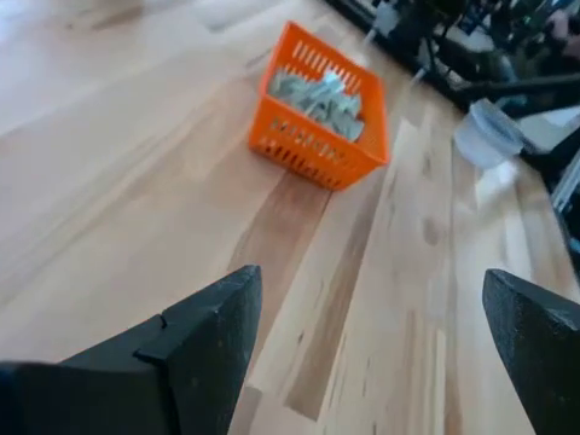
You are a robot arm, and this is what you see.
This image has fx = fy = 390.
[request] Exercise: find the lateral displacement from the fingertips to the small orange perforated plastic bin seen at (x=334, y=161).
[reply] Left by 0.7 inches.
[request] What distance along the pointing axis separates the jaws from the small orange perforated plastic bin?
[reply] 8.3 inches.
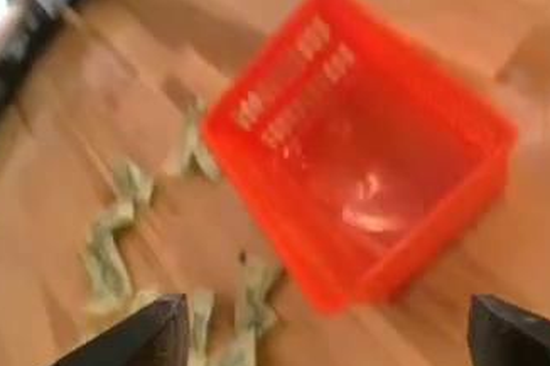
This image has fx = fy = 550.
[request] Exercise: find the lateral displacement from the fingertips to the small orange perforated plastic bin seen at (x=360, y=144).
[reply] Right by 1.4 inches.
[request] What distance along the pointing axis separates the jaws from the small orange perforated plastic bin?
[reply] 8.6 inches.
